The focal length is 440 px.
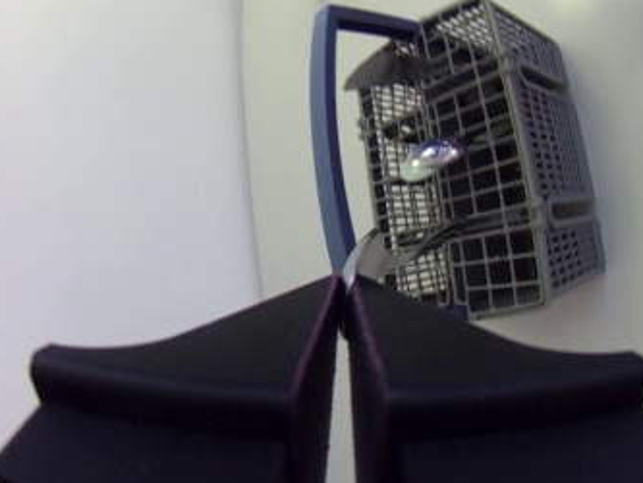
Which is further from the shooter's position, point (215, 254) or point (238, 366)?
point (215, 254)

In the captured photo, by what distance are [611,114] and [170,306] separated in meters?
0.702

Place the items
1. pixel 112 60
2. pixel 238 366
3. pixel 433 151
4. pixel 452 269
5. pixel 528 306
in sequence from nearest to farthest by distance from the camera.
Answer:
1. pixel 238 366
2. pixel 528 306
3. pixel 433 151
4. pixel 452 269
5. pixel 112 60

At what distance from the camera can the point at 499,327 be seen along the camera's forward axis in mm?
397

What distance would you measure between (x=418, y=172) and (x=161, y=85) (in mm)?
675

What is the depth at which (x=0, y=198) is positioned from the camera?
1.910 ft

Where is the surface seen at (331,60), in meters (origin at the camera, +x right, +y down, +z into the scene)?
(0.005, -0.108, 0.247)

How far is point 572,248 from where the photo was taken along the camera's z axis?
26.8 cm

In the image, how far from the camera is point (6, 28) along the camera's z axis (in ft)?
1.935

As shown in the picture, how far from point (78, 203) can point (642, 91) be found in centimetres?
77.9

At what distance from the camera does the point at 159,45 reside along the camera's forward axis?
772mm

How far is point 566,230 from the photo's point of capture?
0.878ft

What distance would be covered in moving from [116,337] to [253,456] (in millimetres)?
730

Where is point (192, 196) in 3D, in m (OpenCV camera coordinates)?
(-0.239, -0.079, 0.782)

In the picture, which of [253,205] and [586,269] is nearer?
[586,269]

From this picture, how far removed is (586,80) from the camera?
29.9 cm

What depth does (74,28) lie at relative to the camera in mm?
670

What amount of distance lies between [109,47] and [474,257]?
0.767 meters

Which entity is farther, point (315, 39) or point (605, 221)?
point (605, 221)

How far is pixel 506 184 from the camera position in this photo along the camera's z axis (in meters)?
0.252

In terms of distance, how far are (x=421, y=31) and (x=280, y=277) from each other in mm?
521

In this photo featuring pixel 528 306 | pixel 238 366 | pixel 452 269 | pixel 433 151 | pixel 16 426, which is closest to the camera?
pixel 238 366

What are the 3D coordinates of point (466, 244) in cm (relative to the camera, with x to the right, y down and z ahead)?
(9.7, 0.4, 28.4)
